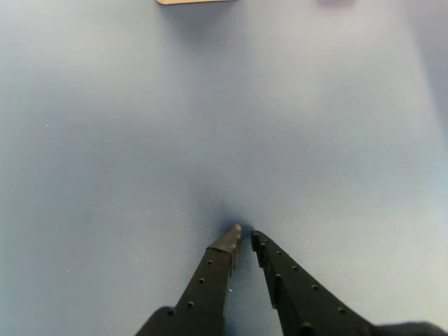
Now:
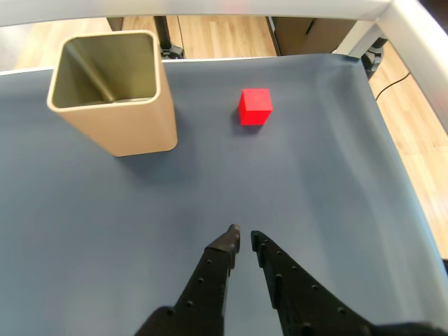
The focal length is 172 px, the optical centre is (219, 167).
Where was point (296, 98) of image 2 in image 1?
out of view
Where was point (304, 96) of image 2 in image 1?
out of view
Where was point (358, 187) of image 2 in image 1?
out of view
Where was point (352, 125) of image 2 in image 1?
out of view
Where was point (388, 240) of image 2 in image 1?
out of view
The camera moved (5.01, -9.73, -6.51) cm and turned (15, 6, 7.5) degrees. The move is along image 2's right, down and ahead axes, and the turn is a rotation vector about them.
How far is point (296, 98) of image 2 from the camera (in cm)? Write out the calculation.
Match in image 1: out of view, so can't triangulate
Estimated depth ≈ 28.3 cm
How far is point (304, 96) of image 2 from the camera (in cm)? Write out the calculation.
Match in image 1: out of view, so can't triangulate
Estimated depth ≈ 28.5 cm
